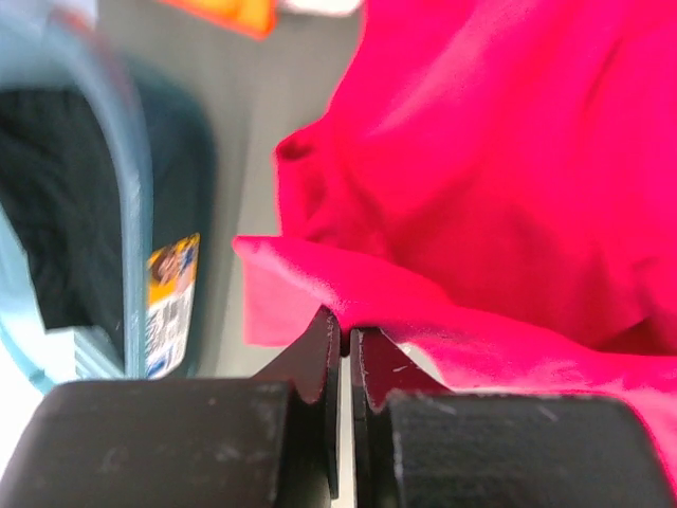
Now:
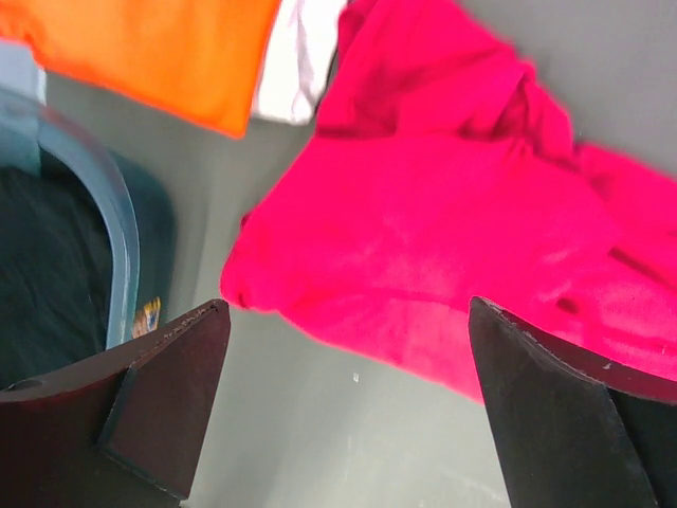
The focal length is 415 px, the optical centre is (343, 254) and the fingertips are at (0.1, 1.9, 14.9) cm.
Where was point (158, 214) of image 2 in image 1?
[195, 139]
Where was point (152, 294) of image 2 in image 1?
[191, 230]
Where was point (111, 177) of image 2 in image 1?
[114, 82]
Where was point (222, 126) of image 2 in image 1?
[240, 23]
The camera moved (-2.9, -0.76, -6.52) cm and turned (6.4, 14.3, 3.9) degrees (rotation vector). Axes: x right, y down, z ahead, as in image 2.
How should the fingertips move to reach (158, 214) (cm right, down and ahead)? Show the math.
Match in image 1: (195, 139)
Lens distortion: small
Without the rotation = (195, 139) rotated by (-6.4, -14.3, -3.9) degrees = (62, 191)
Parallax in x = 62 - 158 = -96 px
Pixels from centre = 62 - 343 = -281 px
Depth = (focal length × move right - pixels from centre × move ahead) / parallax = (415 × (-2.9) - (-281) × (-6.52)) / (-96) = (-1203.5 - 1832.12) / (-96) = -3035.62 / (-96) = 31.6 cm
Right of the camera ≈ -14.3 cm
Down from the camera ≈ -3.1 cm
Offset = (right, down, depth) - fingertips = (-14.3, -3.1, 31.6) - (0.1, 1.9, 14.9) = (-14.4, -5.0, 16.7) cm
Would closing now pinch that exact spot? no
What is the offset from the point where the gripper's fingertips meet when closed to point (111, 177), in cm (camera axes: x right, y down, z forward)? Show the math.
Match in image 1: (114, 82)
Lens distortion: small
Without the rotation = (114, 82) rotated by (-6.4, -14.3, -3.9) degrees = (-44, 128)
Parallax in x = -44 - 111 = -155 px
Pixels from centre = -44 - 343 = -387 px
Depth = (focal length × move right - pixels from centre × move ahead) / parallax = (415 × (-2.9) - (-387) × (-6.52)) / (-155) = (-1203.5 - 2523.24) / (-155) = -3726.74 / (-155) = 24.0 cm
Right of the camera ≈ -13.6 cm
Down from the camera ≈ -4.5 cm
Offset = (right, down, depth) - fingertips = (-13.6, -4.5, 24.0) - (0.1, 1.9, 14.9) = (-13.7, -6.4, 9.1) cm
Would closing now pinch that exact spot? no
